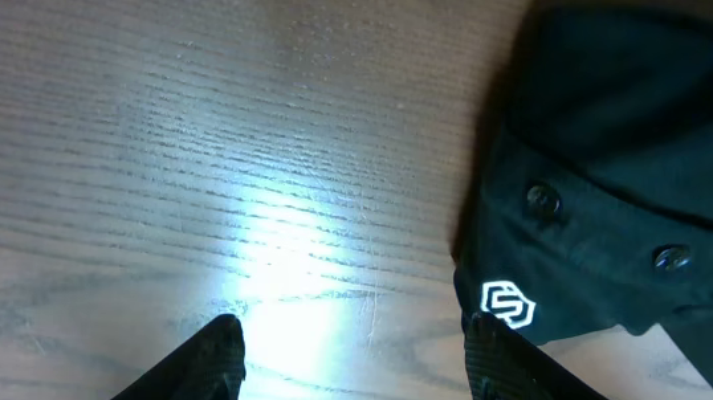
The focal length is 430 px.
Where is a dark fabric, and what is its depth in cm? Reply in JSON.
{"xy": [639, 131], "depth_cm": 14.6}
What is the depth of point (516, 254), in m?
0.167
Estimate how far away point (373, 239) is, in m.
0.210
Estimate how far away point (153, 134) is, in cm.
17.2
